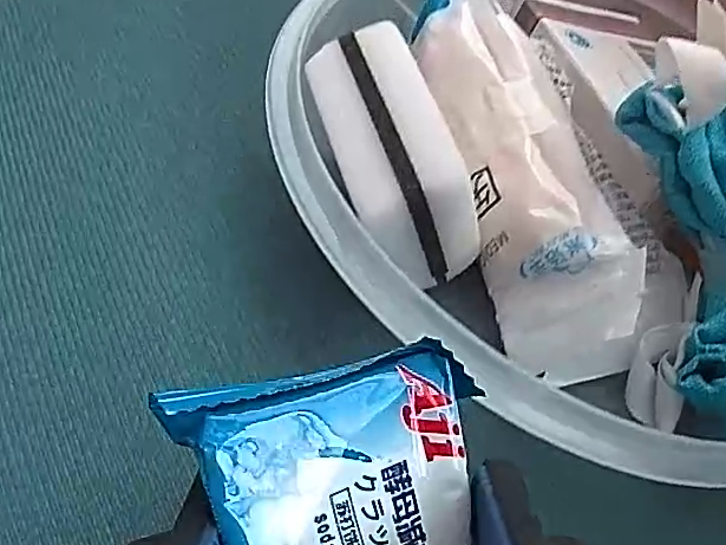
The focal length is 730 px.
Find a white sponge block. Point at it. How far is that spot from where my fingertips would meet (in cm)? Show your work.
Where the fingertips would meet: pixel (365, 479), depth ~ 13.1 cm
White sponge block: pixel (396, 153), depth ~ 17.1 cm
Forward = object depth - fingertip depth = 17.1 - 13.1 = 4.0 cm
Right of the fingertips ~ 0.7 cm
Down from the fingertips ~ -6.7 cm
Distance = sqrt(forward**2 + right**2 + down**2) = sqrt(4.0**2 + 0.7**2 + (-6.7)**2) = 7.8 cm
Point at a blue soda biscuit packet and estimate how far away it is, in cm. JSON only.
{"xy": [337, 482], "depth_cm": 10.8}
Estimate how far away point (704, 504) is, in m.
0.184
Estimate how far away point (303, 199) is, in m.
0.172
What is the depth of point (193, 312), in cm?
18.5
